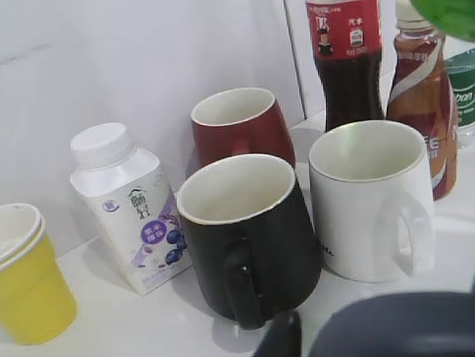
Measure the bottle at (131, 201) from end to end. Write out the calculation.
Physical size: about 12.8 cm
Endpoints: (91, 128), (172, 276)
Size in pixels = sqrt((172 - 91)^2 + (276 - 128)^2) = 169 px
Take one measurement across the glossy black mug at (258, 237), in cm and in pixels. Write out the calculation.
Physical size: about 8.4 cm
Endpoints: (192, 259), (310, 221)
Size in pixels = sqrt((310 - 192)^2 + (259 - 221)^2) = 124 px
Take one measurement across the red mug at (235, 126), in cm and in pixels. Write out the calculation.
Physical size: about 8.3 cm
Endpoints: (193, 127), (286, 126)
Size in pixels = sqrt((286 - 193)^2 + (127 - 126)^2) = 93 px
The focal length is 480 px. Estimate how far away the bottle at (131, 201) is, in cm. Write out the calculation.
Distance from the camera = focal length * physical size / size in pixels = 480 * 12.8 / 169 = 36.4 cm
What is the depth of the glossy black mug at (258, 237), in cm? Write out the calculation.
Distance from the camera = focal length * physical size / size in pixels = 480 * 8.4 / 124 = 32.5 cm
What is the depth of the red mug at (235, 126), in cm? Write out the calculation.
Distance from the camera = focal length * physical size / size in pixels = 480 * 8.3 / 93 = 42.8 cm
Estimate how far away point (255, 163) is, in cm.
35.5
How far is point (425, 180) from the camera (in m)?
0.325
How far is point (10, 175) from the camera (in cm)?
40.0
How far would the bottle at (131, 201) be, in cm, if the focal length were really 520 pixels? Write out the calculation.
Distance from the camera = focal length * physical size / size in pixels = 520 * 12.8 / 169 = 39.4 cm
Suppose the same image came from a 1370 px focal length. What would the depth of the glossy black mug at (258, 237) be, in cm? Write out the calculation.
Distance from the camera = focal length * physical size / size in pixels = 1370 * 8.4 / 124 = 92.8 cm
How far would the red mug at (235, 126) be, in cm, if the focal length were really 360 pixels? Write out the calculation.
Distance from the camera = focal length * physical size / size in pixels = 360 * 8.3 / 93 = 32.1 cm
